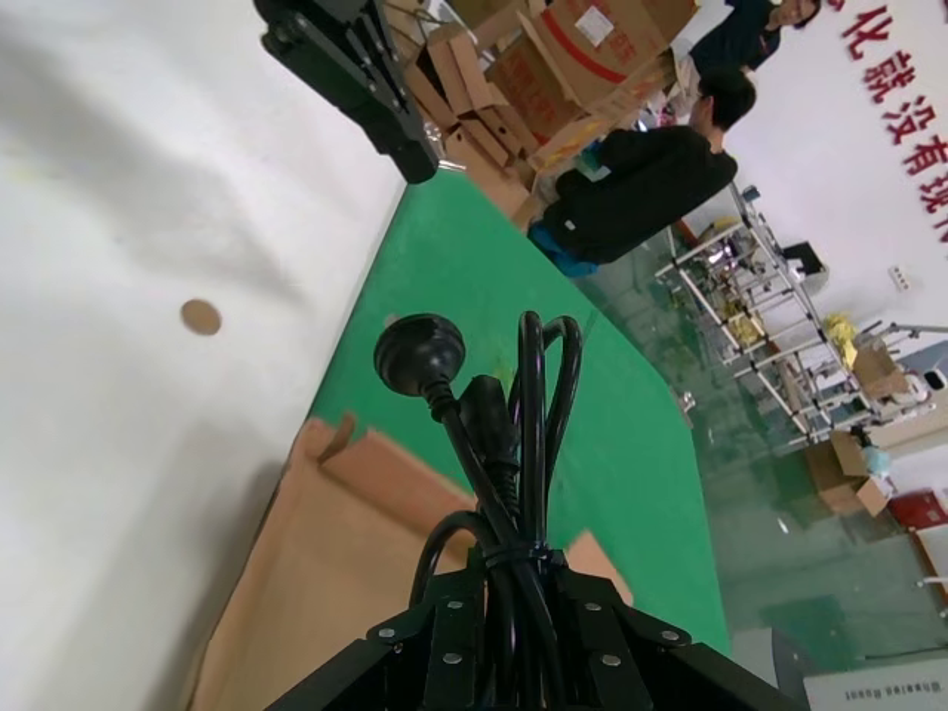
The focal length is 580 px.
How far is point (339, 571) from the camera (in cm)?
35.1
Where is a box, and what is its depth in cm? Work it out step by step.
Position in the image: (848, 489)
Edges: (818, 495), (865, 467)
Apparent size = sqrt((865 - 818)^2 + (495 - 467)^2) = 55 px
Actual size: about 41.0 cm
Distance from the camera = focal length * actual size / apparent size = 580 * 41.0 / 55 = 432.4 cm
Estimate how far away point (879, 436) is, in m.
5.28
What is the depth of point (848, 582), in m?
4.00
